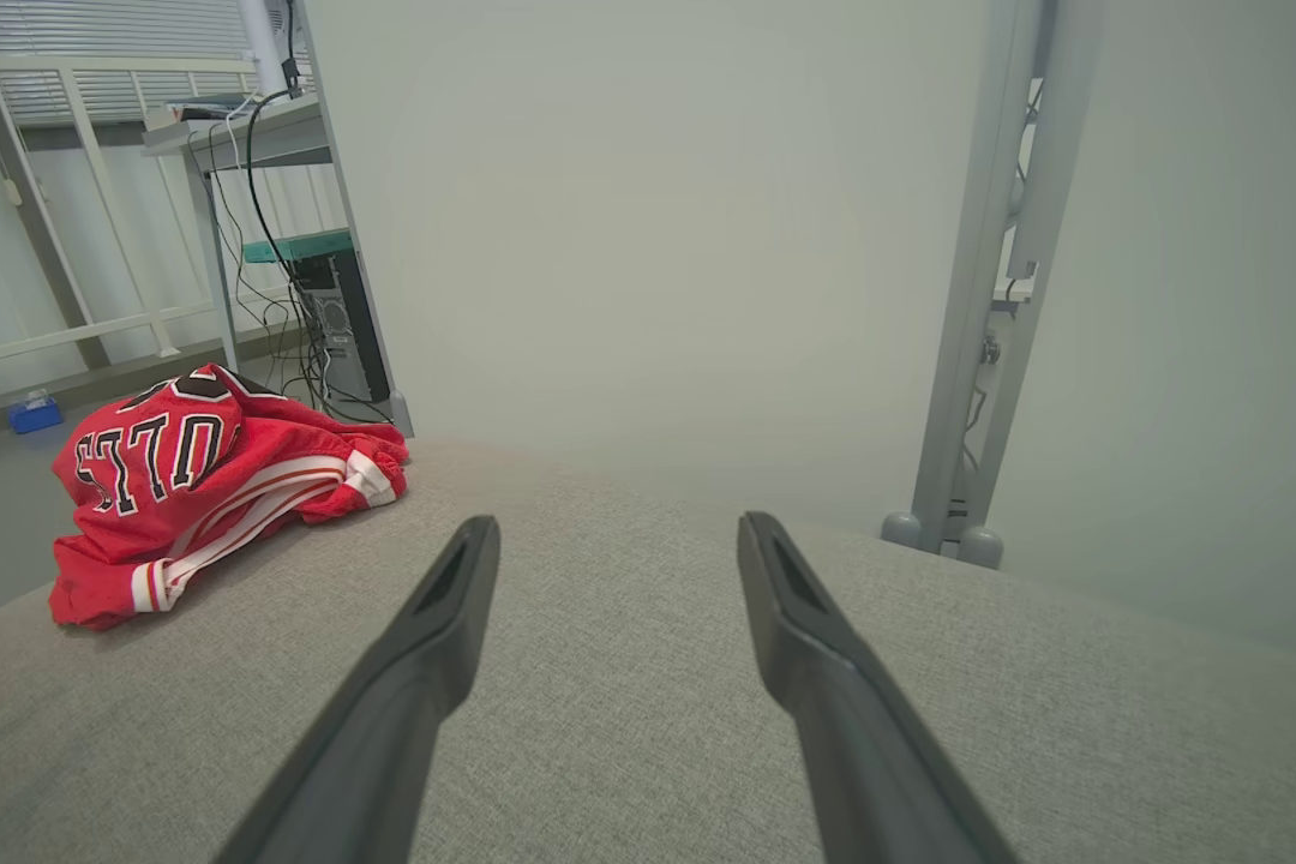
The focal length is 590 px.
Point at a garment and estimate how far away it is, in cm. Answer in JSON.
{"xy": [190, 481], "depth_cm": 35.5}
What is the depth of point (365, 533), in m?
0.422
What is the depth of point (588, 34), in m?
0.628
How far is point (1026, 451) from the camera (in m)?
0.547
